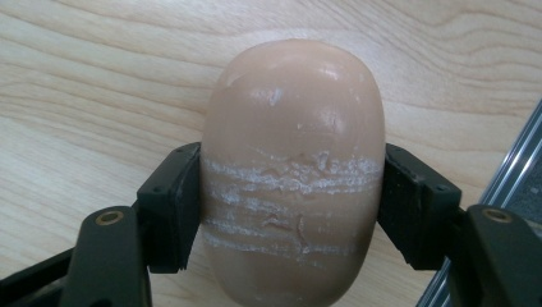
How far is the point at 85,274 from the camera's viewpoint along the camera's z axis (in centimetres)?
5.2

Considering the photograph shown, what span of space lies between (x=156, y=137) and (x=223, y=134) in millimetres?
48

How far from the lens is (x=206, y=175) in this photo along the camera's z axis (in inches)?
3.37

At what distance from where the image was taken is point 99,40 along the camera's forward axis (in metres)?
0.107

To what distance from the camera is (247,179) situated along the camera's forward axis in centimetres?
7.9

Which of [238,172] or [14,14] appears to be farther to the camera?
[14,14]

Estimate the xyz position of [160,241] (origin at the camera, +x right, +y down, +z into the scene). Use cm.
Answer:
(-2.8, 2.3, 7.2)

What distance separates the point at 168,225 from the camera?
0.070m

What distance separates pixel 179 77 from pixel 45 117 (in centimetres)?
5.7

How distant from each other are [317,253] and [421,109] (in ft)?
0.253

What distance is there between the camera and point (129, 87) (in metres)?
0.110

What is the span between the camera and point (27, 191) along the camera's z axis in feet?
0.385

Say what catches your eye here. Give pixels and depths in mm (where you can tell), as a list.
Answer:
- tan oval soap bar (297, 173): 77 mm
- metal rail (505, 173)

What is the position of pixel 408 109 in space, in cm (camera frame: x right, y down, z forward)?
(5.8, -1.9, 11.6)

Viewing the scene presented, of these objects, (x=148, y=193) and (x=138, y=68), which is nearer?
(x=148, y=193)

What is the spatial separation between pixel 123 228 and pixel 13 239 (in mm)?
100

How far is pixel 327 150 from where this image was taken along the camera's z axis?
0.077 meters
